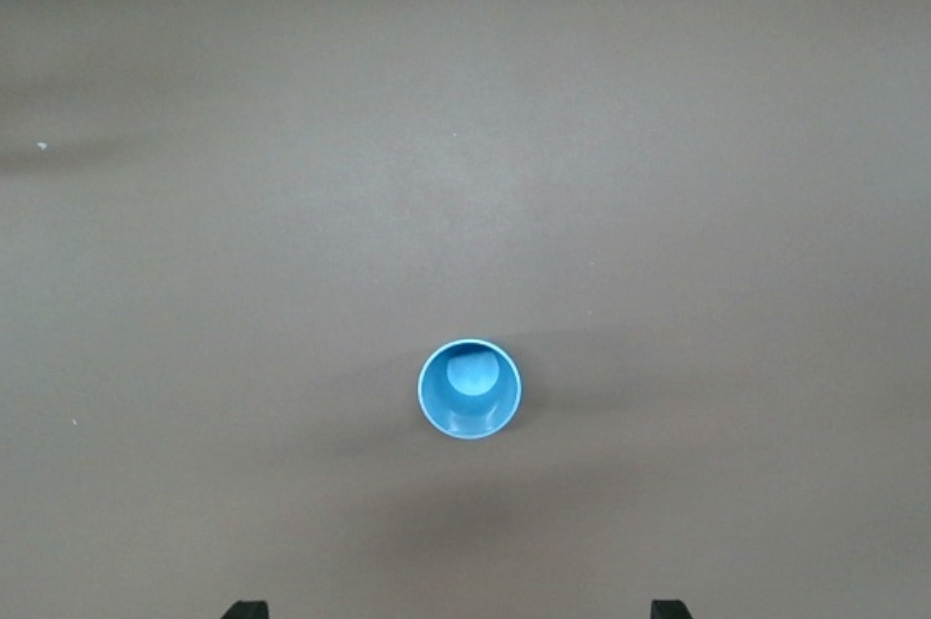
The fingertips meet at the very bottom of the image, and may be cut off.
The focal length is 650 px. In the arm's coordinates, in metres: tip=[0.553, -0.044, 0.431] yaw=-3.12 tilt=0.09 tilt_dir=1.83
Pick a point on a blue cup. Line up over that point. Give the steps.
Blue cup: pixel (470, 388)
Going straight down, the gripper lands at: (481, 359)
Error right in the image: about -0.012 m
Error up in the image: about -0.026 m
Image right, in the arm's axes = (cos(yaw), sin(yaw)) = (cos(-3.12), sin(-3.12)) = (-1.000, -0.022)
Image up, in the arm's axes = (-sin(yaw), cos(yaw)) = (0.022, -1.000)
Move = error right * image right + error up * image up = -0.012 * (-1.000, -0.022) + (-0.026) * (0.022, -1.000) = (0.011, 0.026) m
Goal = tip + move = (0.553, -0.044) + (0.011, 0.026) = (0.564, -0.018) m
Distance to move = sqrt(0.011^2 + 0.026^2) = 0.028 m
Lined up before moving (within 0.02 m)? 0.028 >= 0.02, so no
